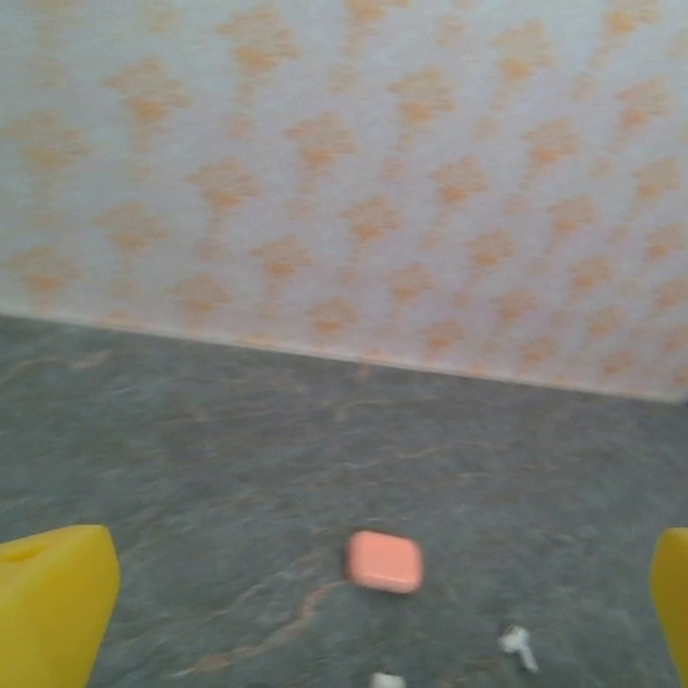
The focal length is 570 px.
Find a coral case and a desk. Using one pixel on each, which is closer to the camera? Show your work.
Coral case: at (384, 561), depth ~ 44.0 cm
Desk: at (211, 430), depth ~ 49.8 cm
Compare the depths: 44.0 < 49.8
Answer: coral case
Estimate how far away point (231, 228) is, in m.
0.53
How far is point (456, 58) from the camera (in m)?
0.47
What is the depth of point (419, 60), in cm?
46.8
